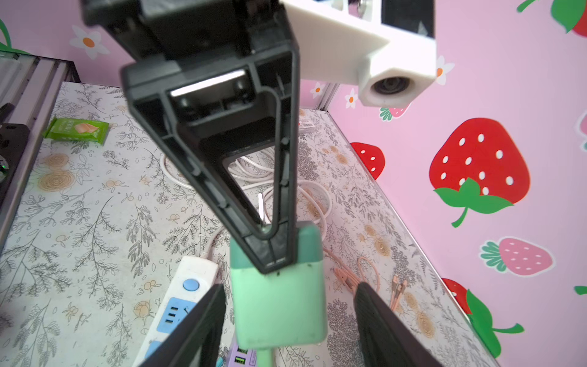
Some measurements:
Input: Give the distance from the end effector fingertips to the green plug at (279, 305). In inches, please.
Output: 0.3 inches.
